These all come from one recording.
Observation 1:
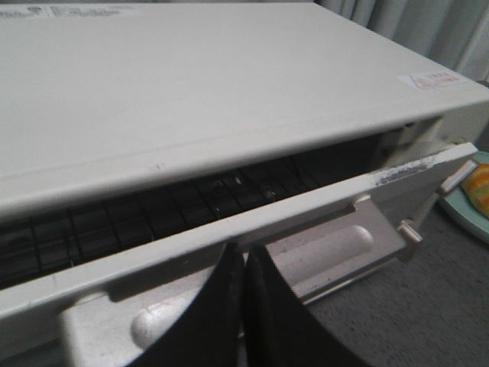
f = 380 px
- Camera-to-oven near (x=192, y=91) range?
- 22.5 cm.
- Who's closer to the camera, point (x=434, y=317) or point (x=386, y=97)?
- Point (x=386, y=97).
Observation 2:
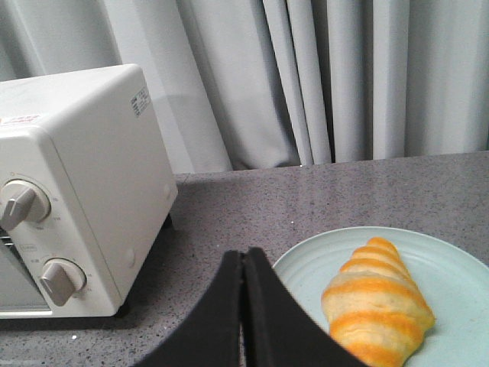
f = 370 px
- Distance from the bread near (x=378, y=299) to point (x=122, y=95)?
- 30.4 cm.
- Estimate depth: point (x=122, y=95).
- 38.5 cm.
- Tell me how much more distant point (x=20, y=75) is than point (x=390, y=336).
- 37.8 cm.
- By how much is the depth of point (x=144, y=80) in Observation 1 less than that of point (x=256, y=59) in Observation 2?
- 31.3 cm.
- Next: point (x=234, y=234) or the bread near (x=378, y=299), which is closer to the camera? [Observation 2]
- The bread near (x=378, y=299).
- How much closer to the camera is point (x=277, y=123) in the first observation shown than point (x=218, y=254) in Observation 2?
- 22.5 cm.
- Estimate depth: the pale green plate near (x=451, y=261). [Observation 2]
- 34.6 cm.
